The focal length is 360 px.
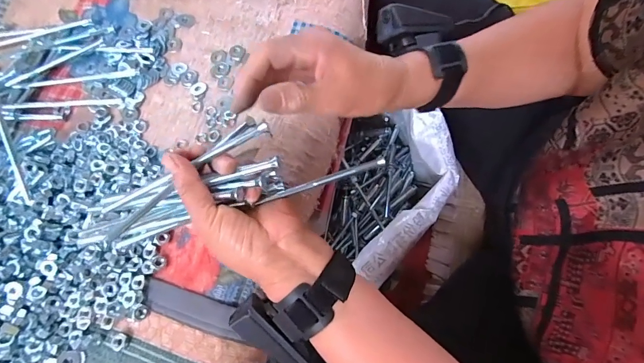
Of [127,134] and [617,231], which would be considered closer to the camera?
[617,231]

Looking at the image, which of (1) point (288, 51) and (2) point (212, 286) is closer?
(1) point (288, 51)

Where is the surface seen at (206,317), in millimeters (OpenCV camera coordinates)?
(-103, 121, 325)

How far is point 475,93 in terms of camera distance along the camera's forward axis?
13.32 inches

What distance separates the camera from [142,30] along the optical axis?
0.443 meters

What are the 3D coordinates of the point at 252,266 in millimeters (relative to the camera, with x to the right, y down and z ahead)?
(-52, 64, 274)

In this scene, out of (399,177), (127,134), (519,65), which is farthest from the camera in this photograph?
(399,177)

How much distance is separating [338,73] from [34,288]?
327 mm

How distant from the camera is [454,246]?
20.74 inches

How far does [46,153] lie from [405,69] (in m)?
0.376

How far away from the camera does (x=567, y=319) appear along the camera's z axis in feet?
0.885

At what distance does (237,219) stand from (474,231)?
38.5cm

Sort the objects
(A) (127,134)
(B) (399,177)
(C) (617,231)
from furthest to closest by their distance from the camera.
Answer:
(B) (399,177) > (A) (127,134) > (C) (617,231)

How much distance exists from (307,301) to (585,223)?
22.7 cm

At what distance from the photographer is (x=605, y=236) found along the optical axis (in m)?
0.269

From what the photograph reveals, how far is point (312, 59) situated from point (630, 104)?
0.749 ft

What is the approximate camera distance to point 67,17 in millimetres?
462

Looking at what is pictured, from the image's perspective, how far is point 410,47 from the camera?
0.324 meters

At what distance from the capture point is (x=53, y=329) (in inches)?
12.99

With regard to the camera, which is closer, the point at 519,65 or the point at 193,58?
the point at 519,65

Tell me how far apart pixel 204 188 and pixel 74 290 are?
18.1 cm

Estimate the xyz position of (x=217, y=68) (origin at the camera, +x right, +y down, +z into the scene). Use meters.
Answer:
(-0.121, -0.131, 0.421)

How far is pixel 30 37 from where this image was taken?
45.2 centimetres
